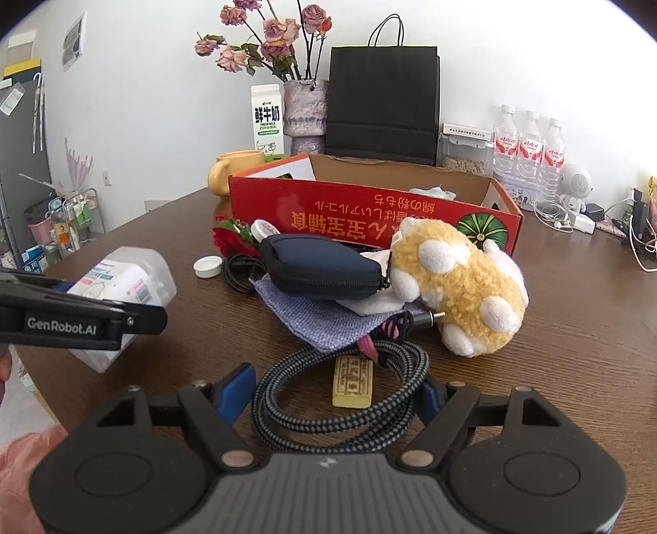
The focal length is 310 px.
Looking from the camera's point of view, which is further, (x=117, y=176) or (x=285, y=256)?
(x=117, y=176)

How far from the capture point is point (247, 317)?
23.2 cm

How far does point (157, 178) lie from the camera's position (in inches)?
43.30

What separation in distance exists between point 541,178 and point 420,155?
299 millimetres

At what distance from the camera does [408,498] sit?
44 mm

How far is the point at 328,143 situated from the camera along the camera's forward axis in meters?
0.67

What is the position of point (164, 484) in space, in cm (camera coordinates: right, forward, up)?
(-3.0, 4.3, -3.5)

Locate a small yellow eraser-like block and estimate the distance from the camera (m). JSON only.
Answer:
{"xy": [352, 382], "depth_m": 0.164}

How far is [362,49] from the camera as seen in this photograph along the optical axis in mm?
518

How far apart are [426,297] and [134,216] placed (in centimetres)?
159.5

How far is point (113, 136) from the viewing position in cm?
109.1

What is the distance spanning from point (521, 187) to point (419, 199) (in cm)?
41.9

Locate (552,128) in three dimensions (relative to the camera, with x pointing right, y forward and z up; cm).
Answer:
(51.8, 48.4, 38.9)

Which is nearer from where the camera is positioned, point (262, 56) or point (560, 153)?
point (560, 153)

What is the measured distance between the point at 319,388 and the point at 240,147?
3.051 feet

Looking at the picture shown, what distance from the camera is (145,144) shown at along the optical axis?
1036mm

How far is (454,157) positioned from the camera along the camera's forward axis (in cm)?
56.4
